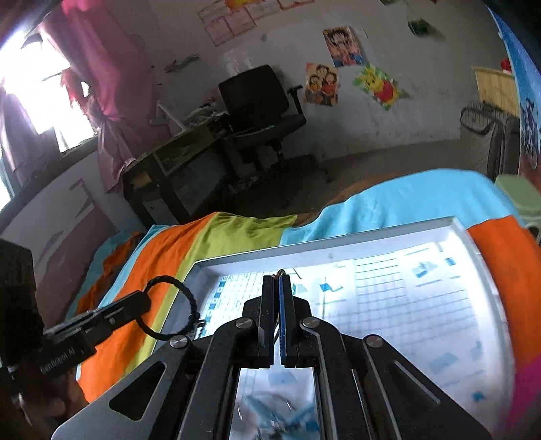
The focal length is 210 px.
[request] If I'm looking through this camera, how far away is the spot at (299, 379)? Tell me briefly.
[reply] 14.7cm or so.
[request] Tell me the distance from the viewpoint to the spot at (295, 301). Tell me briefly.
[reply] The depth is 9.6cm.
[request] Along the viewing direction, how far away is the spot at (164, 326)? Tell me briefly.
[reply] Somewhere near 21.8cm.
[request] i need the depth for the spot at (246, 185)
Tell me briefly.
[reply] The depth is 190.4cm.
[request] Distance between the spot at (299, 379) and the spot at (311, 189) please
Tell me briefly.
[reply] 143.5cm or so.
